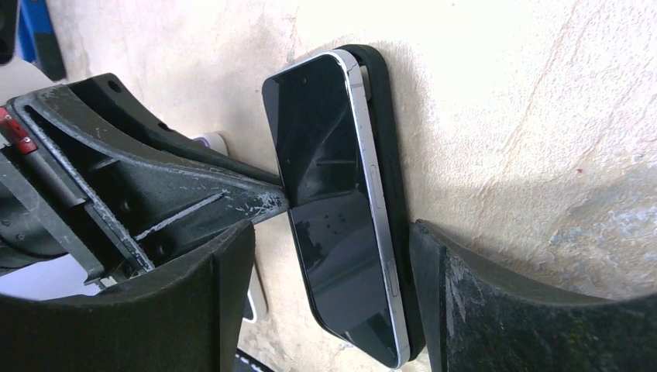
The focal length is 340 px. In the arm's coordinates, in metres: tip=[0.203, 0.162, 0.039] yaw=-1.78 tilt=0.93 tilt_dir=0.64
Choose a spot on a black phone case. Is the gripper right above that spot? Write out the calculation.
Black phone case: pixel (368, 56)
Where the gripper would land: (344, 220)
Error right in the picture ≈ 0.004 m
Error up in the picture ≈ 0.070 m
Picture right, in the arm's axes = (cos(yaw), sin(yaw)) = (cos(-1.78), sin(-1.78)) = (-0.208, -0.978)
Picture up, in the arm's axes = (-sin(yaw), cos(yaw)) = (0.978, -0.208)
Move = error right × picture right + error up × picture up = 0.004 × (-0.208, -0.978) + 0.070 × (0.978, -0.208) = (0.068, -0.018) m
Target = tip + move = (0.203, 0.162) + (0.068, -0.018) = (0.271, 0.144) m
Distance to move = √(0.068² + (-0.018)²) = 0.070 m
Lined up (within 0.02 m)? 0.070 ≥ 0.02, so no
